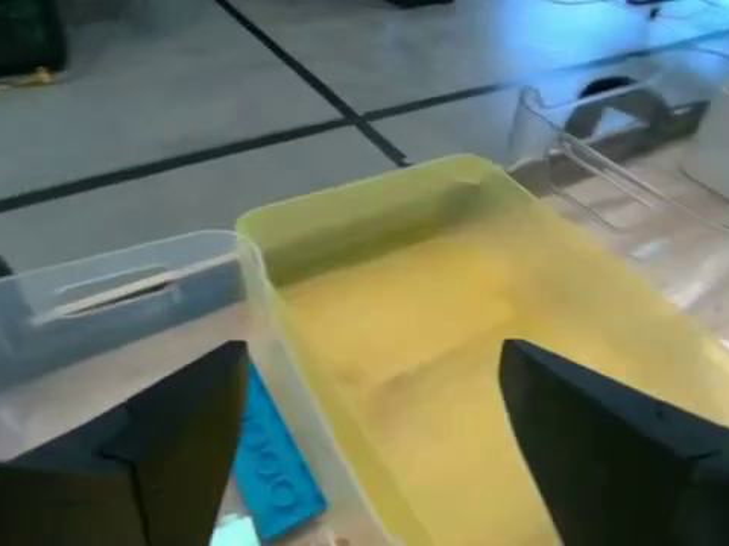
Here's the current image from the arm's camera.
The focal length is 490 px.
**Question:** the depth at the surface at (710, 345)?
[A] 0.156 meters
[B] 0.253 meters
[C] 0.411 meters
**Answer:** [B]

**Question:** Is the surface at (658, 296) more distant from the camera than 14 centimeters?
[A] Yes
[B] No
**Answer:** [A]

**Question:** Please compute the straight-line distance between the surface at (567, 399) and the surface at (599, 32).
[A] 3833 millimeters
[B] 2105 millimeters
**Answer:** [A]

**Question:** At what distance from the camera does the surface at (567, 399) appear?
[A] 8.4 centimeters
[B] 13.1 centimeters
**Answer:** [A]

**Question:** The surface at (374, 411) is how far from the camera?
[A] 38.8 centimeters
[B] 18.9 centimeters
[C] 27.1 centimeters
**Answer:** [C]

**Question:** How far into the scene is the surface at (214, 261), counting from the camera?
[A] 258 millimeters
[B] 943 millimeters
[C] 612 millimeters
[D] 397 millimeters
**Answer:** [A]

